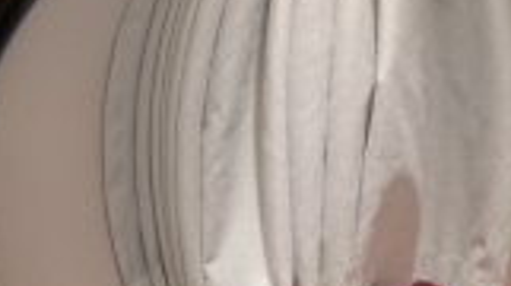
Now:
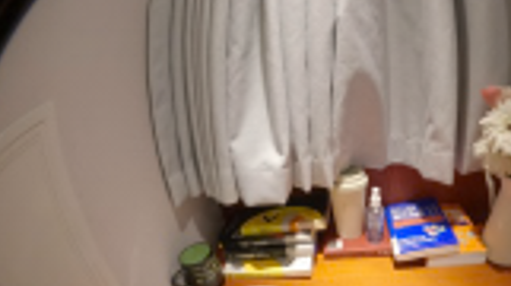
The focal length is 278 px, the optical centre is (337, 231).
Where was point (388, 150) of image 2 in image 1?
[415, 267]
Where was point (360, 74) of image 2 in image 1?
[401, 178]
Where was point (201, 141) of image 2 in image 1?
[168, 248]
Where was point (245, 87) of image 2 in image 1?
[229, 184]
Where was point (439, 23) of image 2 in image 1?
out of view
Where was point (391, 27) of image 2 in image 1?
[434, 100]
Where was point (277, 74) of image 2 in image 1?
[279, 173]
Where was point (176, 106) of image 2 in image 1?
[138, 189]
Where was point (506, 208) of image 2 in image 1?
out of view
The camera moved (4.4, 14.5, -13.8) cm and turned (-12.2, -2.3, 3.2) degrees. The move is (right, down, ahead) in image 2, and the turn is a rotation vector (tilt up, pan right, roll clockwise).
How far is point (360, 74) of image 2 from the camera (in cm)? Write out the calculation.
In image 1: (401, 178)
Lens distortion: too large to triangulate
Estimated depth ≈ 45.2 cm
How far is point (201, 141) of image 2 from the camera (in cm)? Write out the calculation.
In image 1: (168, 248)
Lens distortion: too large to triangulate
Estimated depth ≈ 49.7 cm
